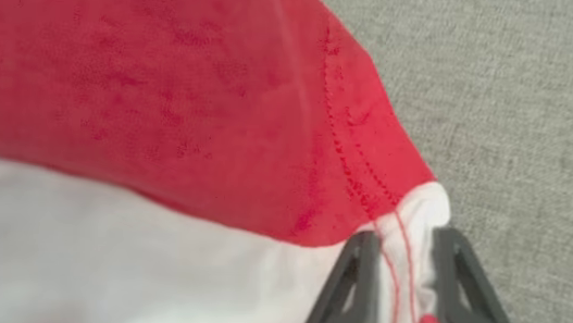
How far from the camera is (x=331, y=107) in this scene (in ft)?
0.430

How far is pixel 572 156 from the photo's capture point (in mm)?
122

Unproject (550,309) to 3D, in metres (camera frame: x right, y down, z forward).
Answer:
(0.052, 0.030, 0.099)

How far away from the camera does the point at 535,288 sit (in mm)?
102

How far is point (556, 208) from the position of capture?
0.371 ft

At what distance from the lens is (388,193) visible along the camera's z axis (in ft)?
0.380

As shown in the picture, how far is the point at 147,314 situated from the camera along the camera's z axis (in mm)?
113

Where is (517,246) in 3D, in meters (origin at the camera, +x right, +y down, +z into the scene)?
(0.049, 0.018, 0.109)

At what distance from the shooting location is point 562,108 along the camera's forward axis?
0.132m

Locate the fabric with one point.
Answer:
(16, 139)

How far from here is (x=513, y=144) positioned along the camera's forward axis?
127 mm
